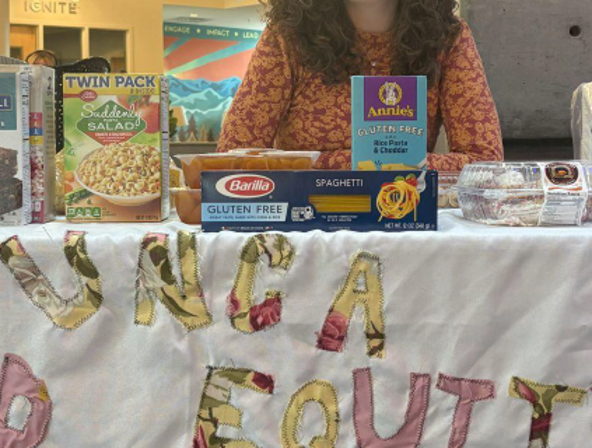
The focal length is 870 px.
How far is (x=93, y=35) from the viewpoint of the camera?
516 inches

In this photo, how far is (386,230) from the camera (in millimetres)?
1211

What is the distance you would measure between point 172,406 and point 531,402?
49 cm

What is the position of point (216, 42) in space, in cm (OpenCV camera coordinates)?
(-71, -163, 768)

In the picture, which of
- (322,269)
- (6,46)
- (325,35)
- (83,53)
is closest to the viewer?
(322,269)

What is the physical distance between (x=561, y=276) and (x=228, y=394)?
0.48m

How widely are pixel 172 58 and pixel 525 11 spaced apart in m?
5.46

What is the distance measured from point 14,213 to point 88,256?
18 cm

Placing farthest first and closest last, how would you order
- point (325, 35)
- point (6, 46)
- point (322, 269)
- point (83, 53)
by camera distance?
1. point (83, 53)
2. point (6, 46)
3. point (325, 35)
4. point (322, 269)

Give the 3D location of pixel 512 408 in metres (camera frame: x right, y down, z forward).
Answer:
(0.30, 0.25, 1.20)

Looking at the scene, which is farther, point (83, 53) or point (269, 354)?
point (83, 53)

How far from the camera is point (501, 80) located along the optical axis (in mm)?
2493

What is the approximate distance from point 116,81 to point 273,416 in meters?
0.53

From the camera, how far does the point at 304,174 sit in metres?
1.20

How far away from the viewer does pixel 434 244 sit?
1.17 metres

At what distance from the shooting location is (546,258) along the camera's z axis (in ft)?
3.86

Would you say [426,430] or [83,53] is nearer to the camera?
[426,430]

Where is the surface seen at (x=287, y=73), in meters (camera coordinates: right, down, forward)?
(-0.02, -0.36, 2.02)

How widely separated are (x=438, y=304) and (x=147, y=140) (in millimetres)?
489

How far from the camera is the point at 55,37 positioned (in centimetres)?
1305

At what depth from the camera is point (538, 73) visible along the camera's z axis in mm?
2485

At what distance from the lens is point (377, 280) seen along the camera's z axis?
1182 mm

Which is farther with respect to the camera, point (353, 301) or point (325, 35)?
point (325, 35)
